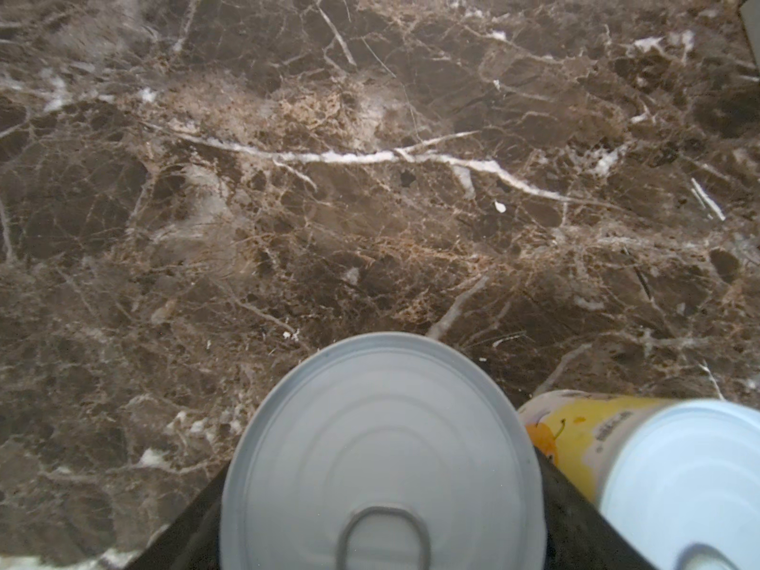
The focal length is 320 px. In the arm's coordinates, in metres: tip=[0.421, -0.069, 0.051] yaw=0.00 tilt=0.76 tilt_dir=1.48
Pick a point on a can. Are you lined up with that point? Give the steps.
Can: at (385, 466)
Going straight down, the gripper lands at: (382, 469)
Offset right in the image ≈ -0.001 m
Offset up in the image ≈ 0.005 m
Image right, in the arm's axes = (cos(yaw), sin(yaw)) = (cos(0.00), sin(0.00)) = (1.000, 0.000)
Image up, in the arm's axes = (-sin(yaw), cos(yaw)) = (0.000, 1.000)
Move = offset right × image right + offset up × image up = -0.001 × (1.000, 0.000) + 0.005 × (0.000, 1.000) = (-0.001, 0.005) m
Target = tip + move = (0.421, -0.069) + (-0.001, 0.005) = (0.420, -0.064) m
Distance to move = √((-0.001)² + 0.005²) = 0.005 m
Lined up (within 0.02 m)? 0.005 < 0.02, so yes
